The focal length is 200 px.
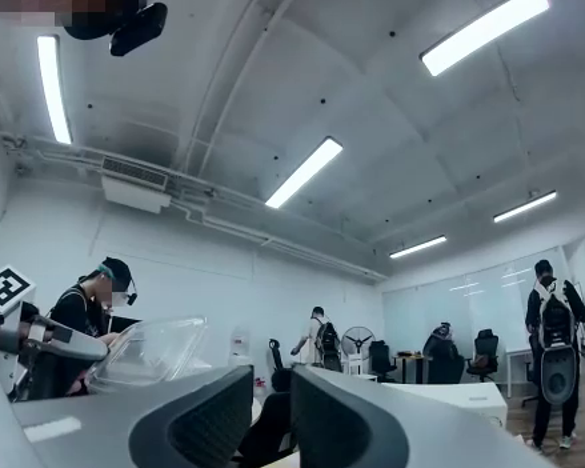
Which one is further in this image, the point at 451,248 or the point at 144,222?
the point at 451,248

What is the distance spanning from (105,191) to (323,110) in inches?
116.81

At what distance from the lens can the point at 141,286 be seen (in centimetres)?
229.5

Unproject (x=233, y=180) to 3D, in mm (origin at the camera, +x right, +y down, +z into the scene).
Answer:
(-953, -901, 3267)

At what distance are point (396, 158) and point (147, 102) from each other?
132.00 inches

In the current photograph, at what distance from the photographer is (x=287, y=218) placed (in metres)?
4.159

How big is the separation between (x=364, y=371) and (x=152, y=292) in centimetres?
438.2

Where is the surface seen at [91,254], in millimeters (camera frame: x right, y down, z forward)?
(-2788, 161, 2038)

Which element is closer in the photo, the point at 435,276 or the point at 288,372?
the point at 288,372

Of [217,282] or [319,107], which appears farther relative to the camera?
[217,282]

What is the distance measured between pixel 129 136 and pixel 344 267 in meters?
4.366

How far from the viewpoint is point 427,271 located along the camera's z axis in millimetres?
4237

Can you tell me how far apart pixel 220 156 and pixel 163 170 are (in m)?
0.916

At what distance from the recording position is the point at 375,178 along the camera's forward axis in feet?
10.867

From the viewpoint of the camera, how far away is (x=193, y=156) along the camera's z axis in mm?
2667

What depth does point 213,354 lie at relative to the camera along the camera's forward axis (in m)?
2.419

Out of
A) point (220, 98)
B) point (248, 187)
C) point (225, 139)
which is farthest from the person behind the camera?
point (248, 187)

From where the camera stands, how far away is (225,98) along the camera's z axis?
78.80 inches

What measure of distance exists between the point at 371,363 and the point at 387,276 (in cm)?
211.2

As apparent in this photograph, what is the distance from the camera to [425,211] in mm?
3919

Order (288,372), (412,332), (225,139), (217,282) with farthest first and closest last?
(412,332), (217,282), (225,139), (288,372)

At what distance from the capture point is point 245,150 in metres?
2.757

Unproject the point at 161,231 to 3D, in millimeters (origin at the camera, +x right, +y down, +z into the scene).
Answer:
(-2000, -97, 2767)
